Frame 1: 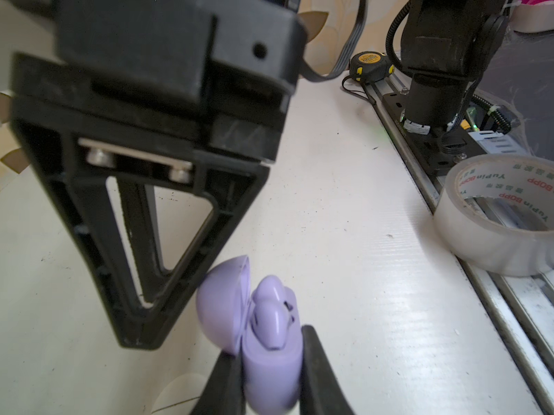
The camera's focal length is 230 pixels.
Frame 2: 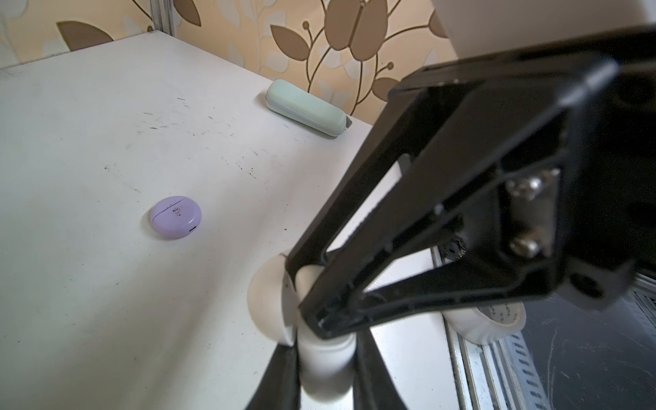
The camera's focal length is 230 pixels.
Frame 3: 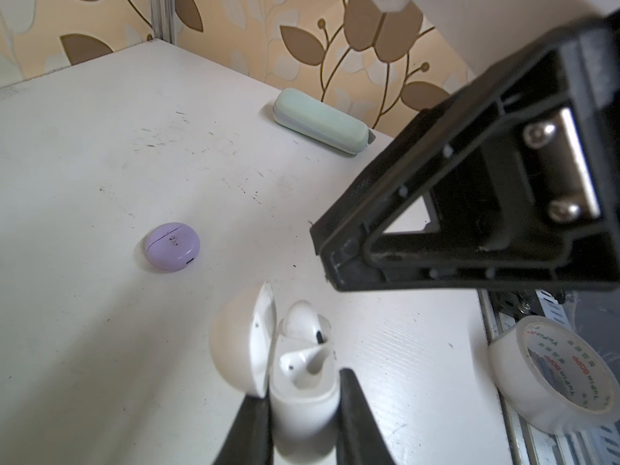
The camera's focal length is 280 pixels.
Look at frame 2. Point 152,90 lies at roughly 41.3 centimeters from the camera.
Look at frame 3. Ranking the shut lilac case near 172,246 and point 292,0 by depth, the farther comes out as point 292,0.
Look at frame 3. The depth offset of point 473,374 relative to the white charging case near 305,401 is 22.4 centimeters.
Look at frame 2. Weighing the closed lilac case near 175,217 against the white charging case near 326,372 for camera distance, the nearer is the white charging case.
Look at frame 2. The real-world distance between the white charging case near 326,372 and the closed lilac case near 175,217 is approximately 25.3 centimeters.
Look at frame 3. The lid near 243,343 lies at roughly 8.1 centimeters from the camera.
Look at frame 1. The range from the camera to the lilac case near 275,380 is 6.9 centimeters.
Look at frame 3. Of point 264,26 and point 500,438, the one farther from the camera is point 264,26.
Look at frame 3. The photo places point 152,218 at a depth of 30.6 centimeters.
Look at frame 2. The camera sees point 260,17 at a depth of 57.7 centimeters.
